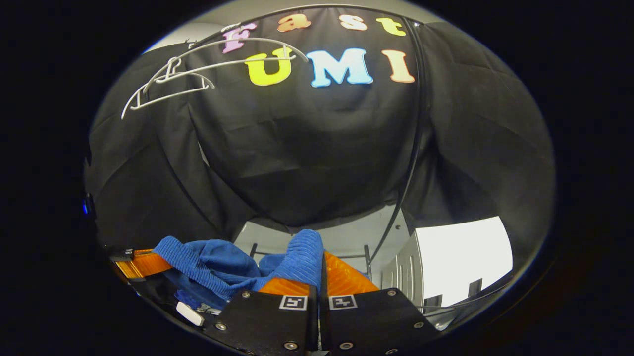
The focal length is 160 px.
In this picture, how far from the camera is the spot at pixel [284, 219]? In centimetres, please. 126.9
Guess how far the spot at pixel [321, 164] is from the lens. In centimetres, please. 104.5
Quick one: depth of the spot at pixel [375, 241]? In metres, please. 1.062
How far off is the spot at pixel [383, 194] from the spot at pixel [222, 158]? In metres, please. 1.334
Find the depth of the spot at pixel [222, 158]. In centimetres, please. 100.8
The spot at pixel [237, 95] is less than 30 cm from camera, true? Nope.
